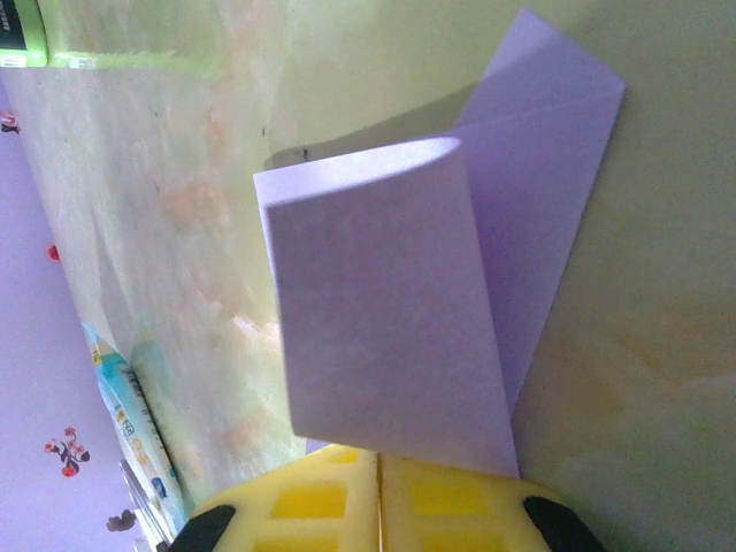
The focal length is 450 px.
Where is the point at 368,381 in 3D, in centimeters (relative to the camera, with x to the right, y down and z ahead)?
(0.0, 1.5, 6.6)

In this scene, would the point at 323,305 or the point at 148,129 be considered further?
the point at 148,129

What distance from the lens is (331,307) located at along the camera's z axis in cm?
6.3

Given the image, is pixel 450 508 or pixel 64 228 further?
pixel 64 228

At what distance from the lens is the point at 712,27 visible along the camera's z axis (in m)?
0.040

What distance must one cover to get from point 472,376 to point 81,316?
0.592 meters

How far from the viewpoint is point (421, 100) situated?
6.6 cm

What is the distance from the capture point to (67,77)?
24.4 centimetres

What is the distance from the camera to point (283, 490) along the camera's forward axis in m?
0.069

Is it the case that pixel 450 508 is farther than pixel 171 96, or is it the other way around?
pixel 171 96

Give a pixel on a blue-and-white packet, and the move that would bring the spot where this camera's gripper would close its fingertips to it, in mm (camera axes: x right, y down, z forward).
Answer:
(132,414), offset (-169, 60, 218)

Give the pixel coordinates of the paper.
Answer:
[380,311]

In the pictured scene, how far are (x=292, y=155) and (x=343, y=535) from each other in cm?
7.2

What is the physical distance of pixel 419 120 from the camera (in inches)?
2.65

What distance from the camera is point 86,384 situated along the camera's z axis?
63.4 centimetres

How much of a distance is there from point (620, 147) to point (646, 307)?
1.8 cm

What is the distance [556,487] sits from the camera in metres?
0.066

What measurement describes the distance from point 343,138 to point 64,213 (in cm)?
42.5

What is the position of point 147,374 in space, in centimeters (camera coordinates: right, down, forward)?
(-14.7, 6.4, 29.3)
